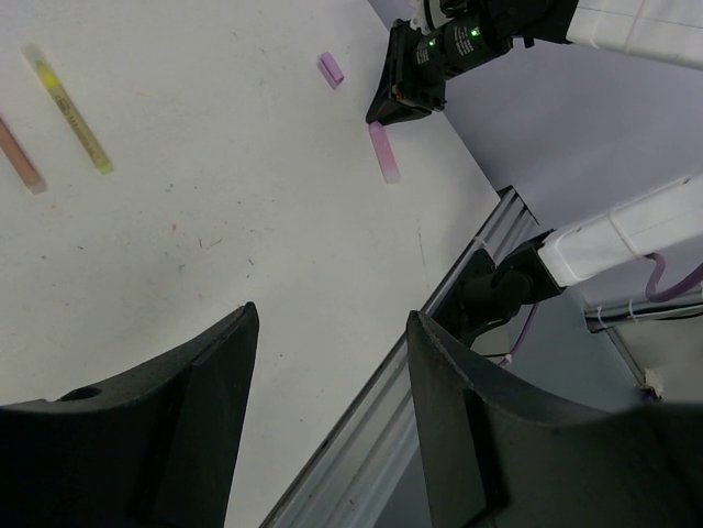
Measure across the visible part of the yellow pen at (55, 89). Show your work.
Physical size ≈ 12.4 cm
Edge pixels: (27, 45), (109, 172)
Size in the image = √((109 - 27)² + (172 - 45)²) = 151 px
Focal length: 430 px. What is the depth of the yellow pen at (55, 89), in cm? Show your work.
Depth = focal length · physical size / size in the image = 430 · 12.4 / 151 = 35.3 cm
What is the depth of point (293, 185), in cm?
49.1
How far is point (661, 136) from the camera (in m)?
0.610
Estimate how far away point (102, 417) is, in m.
0.062
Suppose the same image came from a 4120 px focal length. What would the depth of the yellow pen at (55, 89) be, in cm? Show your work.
Depth = focal length · physical size / size in the image = 4120 · 12.4 / 151 = 338.3 cm
